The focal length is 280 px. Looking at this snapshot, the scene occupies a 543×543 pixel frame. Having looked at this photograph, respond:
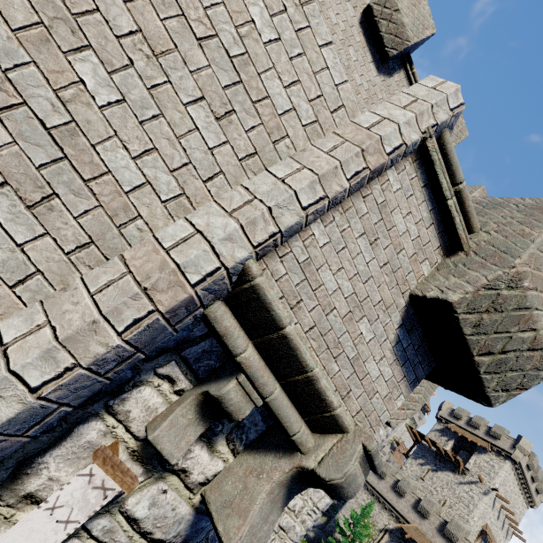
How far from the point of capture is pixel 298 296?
2.26 m

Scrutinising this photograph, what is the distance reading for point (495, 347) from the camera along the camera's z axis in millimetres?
2633

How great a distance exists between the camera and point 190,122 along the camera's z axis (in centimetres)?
225

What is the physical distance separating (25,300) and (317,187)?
2174 millimetres

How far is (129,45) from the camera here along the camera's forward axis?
6.69 ft

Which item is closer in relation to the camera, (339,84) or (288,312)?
(288,312)

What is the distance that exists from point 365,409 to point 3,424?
2656 mm

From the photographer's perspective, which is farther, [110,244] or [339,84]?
[339,84]

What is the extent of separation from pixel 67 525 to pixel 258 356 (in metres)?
1.64

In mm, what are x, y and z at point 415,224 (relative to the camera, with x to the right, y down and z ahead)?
(1410, -466, 2795)

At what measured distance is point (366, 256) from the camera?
100 inches

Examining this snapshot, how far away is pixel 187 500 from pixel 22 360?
1.91m

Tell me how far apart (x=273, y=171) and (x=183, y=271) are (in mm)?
1050

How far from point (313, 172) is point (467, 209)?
204 centimetres

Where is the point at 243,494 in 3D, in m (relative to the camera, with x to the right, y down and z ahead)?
(-0.23, 1.87, 2.37)

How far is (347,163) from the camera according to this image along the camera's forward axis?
88.8 inches

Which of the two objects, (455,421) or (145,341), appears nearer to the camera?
(145,341)

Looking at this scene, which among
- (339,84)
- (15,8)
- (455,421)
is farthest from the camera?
(455,421)

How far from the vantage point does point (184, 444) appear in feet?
7.34

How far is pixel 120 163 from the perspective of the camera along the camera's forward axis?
206cm

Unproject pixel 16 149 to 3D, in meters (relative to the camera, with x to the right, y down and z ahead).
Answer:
(-1.64, -0.79, 1.80)

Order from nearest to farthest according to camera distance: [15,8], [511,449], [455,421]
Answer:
[15,8] → [511,449] → [455,421]

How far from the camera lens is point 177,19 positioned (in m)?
2.17
